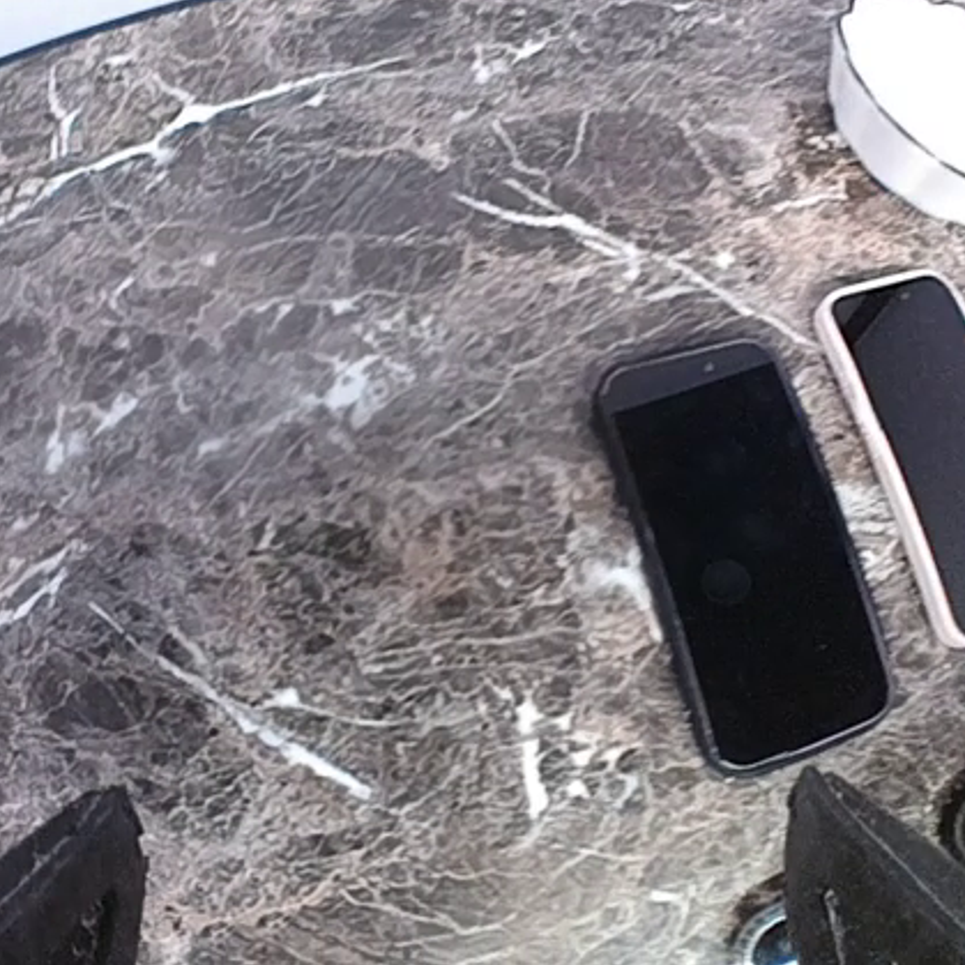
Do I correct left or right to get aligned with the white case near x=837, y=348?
Right.

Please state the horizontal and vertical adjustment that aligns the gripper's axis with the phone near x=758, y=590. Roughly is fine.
Right 0.10m; down 0.07m.

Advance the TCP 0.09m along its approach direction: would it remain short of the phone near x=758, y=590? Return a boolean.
True

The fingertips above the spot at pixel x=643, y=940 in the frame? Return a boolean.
True.

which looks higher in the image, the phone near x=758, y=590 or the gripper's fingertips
The phone near x=758, y=590.

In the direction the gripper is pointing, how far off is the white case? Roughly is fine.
0.21m.

